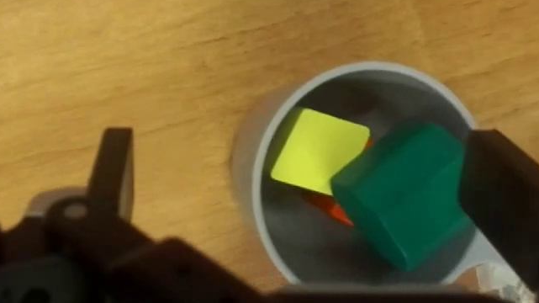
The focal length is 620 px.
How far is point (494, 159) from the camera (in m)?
0.144
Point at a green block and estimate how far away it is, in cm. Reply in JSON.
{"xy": [398, 184], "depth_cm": 21.3}
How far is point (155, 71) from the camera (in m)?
0.256
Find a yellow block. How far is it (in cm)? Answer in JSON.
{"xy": [323, 145], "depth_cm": 22.6}
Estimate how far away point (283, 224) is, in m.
0.255
